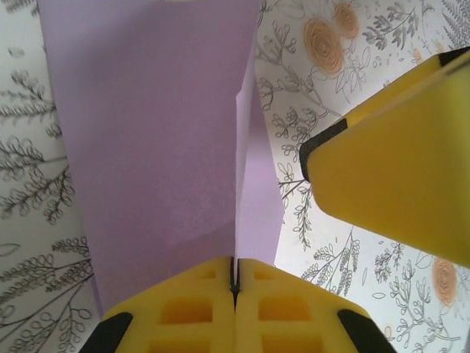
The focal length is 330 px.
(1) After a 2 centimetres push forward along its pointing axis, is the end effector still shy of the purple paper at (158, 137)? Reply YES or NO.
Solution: YES.
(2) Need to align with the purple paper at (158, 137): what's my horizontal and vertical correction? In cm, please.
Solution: Left by 3.0 centimetres and up by 2.0 centimetres.
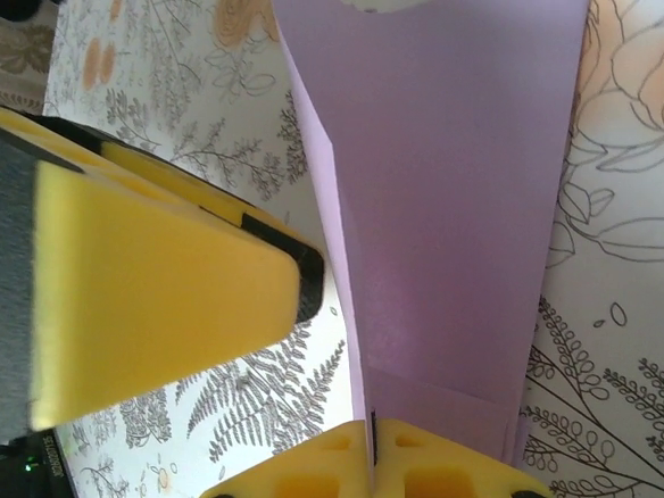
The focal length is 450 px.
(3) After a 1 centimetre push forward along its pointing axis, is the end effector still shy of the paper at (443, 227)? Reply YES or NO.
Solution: YES.
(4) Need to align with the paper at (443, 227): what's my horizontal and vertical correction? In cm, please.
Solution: Right by 1.8 centimetres and up by 3.5 centimetres.
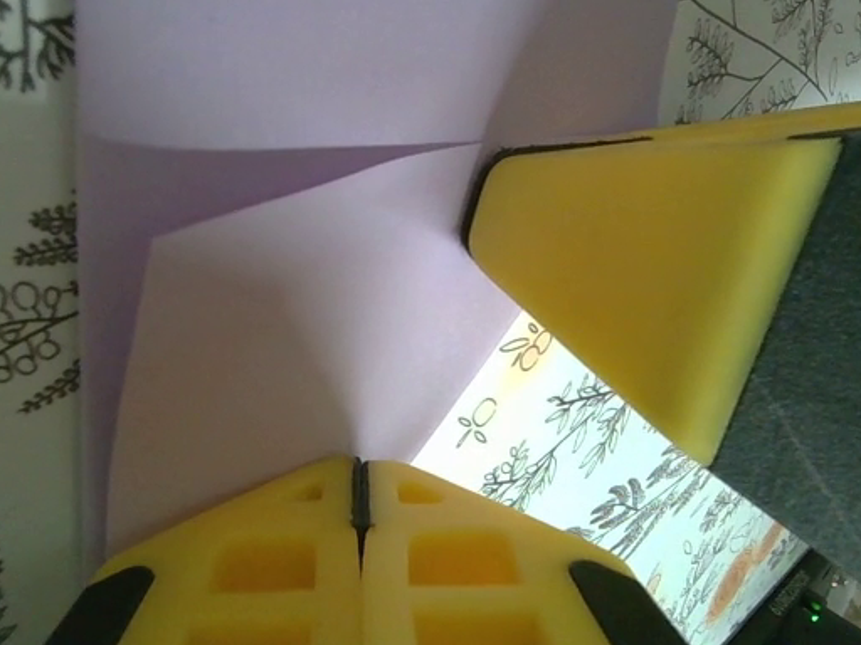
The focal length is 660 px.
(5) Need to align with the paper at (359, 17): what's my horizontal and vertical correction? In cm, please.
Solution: Left by 0.1 centimetres and up by 6.4 centimetres.
